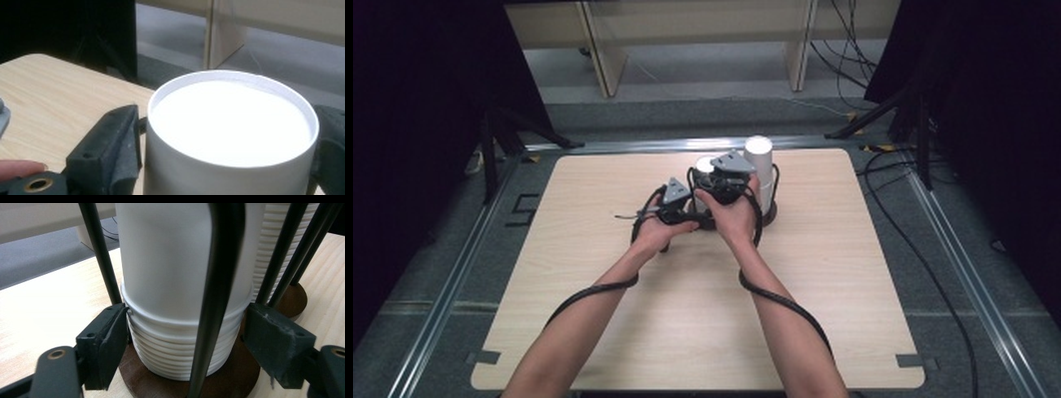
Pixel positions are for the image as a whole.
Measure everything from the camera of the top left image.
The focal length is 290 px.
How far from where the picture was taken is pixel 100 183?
0.068m

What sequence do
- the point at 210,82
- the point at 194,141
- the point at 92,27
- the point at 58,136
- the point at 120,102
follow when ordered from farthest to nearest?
the point at 92,27, the point at 120,102, the point at 58,136, the point at 210,82, the point at 194,141

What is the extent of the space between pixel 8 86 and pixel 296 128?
0.408 m

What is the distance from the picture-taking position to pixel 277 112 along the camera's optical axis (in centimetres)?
9.0

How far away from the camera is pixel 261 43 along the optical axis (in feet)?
7.345

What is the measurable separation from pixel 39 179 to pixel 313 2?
1546 millimetres

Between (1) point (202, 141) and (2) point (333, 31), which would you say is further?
(2) point (333, 31)

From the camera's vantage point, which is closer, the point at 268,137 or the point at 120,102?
the point at 268,137

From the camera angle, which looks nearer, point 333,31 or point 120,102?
point 120,102

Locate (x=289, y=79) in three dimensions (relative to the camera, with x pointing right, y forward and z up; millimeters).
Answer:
(743, 1812, 112)

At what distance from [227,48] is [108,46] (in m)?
0.799

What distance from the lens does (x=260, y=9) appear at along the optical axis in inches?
60.08

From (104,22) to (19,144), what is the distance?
1.146m

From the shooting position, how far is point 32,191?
63 mm

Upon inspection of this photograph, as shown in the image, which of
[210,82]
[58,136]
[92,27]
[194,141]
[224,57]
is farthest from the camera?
[224,57]

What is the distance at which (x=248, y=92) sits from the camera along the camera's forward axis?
0.102 metres

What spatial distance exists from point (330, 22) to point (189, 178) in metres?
1.541

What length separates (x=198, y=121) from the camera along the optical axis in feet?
0.282

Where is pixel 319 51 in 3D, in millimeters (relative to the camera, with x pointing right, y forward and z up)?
(1119, 2137, 348)

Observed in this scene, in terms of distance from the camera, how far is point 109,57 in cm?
144.3

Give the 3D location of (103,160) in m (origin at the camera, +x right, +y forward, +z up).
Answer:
(-0.016, 0.068, -0.014)

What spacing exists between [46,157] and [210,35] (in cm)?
152.6

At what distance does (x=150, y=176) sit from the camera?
3.37 inches
